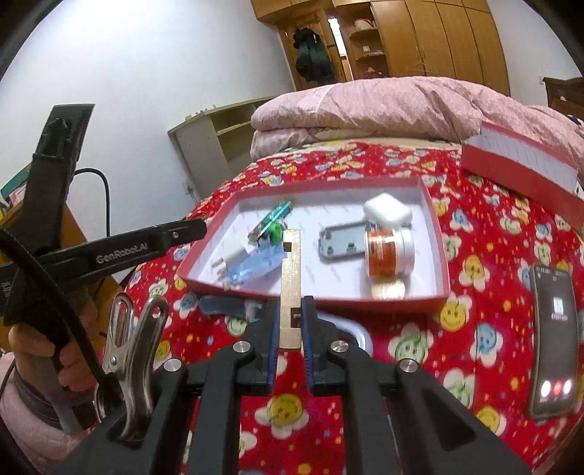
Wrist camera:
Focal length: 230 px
Which has the lower depth value, the point at <164, 107> or the point at <284, 370>? Answer: the point at <284, 370>
From where the camera stands, is the point at <253, 213> or the point at <199, 312> closer? Answer: the point at <199, 312>
For the log: distance between the point at <241, 159> and the point at <331, 54>? In inches, please. Answer: 80.8 inches
Which one is more in the foreground, the point at <331, 54> or the point at <371, 258>? Answer: the point at <371, 258>
The point at <241, 159> — depth? In inches, please. Answer: 73.0 inches
Estimate, in the real 3D scene, the distance from the point at <253, 213> to the point at <371, 258>. In inches, please. Answer: 8.6 inches
